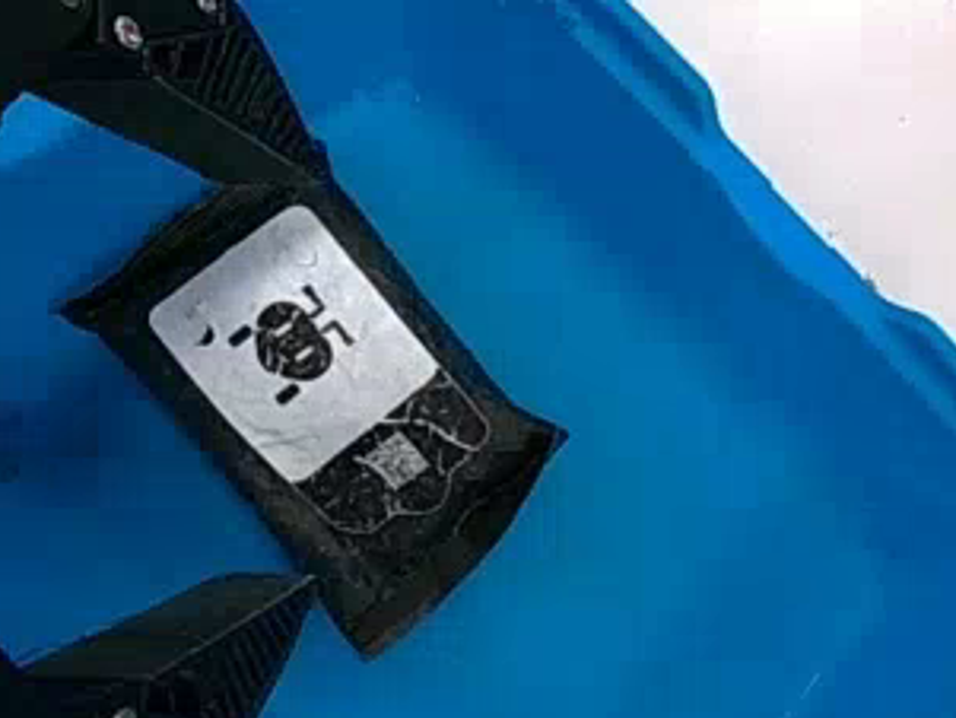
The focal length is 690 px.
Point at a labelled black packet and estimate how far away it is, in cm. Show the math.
Location: (268, 319)
Edges: (179, 218), (478, 561)
Apparent size = sqrt((478 - 179)^2 + (561 - 218)^2) = 455 px
Actual size: about 13.5 cm
Distance from the camera = focal length * actual size / apparent size = 690 * 13.5 / 455 = 20.5 cm
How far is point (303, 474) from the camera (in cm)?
20.1
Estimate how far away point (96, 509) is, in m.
0.20
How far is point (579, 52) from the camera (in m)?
0.19
